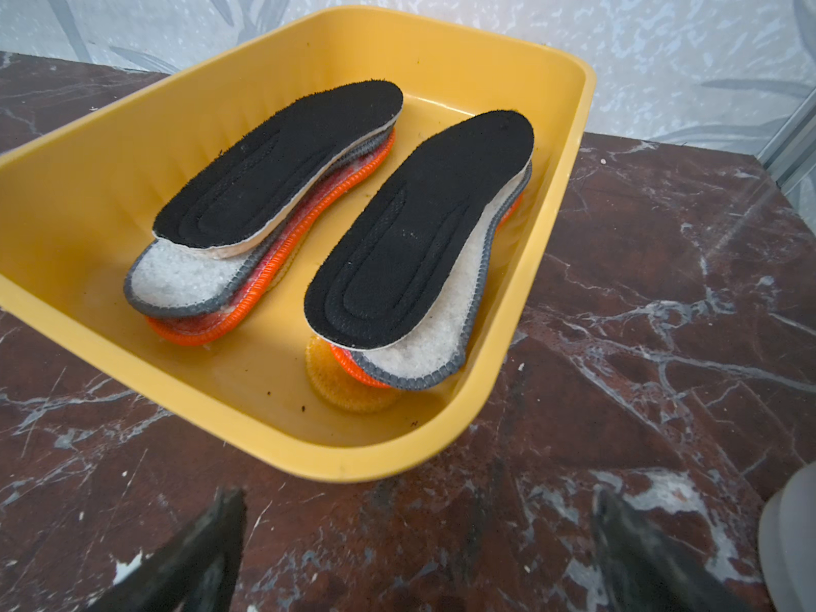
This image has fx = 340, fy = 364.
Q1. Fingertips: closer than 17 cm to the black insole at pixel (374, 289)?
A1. Yes

